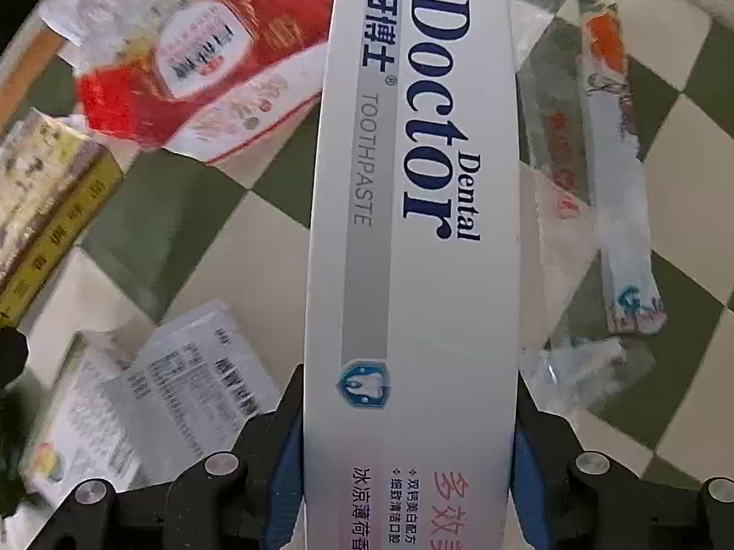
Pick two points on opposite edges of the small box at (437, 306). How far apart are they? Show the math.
Actual size ≈ 4.5 cm
Edges: (307, 303), (518, 308)
Apparent size = √((518 − 307)² + (308 − 303)²) = 211 px
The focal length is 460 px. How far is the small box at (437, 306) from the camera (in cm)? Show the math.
Distance from the camera = focal length × actual size / apparent size = 460 × 4.5 / 211 = 9.8 cm
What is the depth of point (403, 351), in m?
0.09
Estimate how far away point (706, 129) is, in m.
0.19
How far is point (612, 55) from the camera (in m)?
0.19
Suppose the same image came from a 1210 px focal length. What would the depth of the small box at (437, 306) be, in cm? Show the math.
Distance from the camera = focal length × actual size / apparent size = 1210 × 4.5 / 211 = 25.8 cm
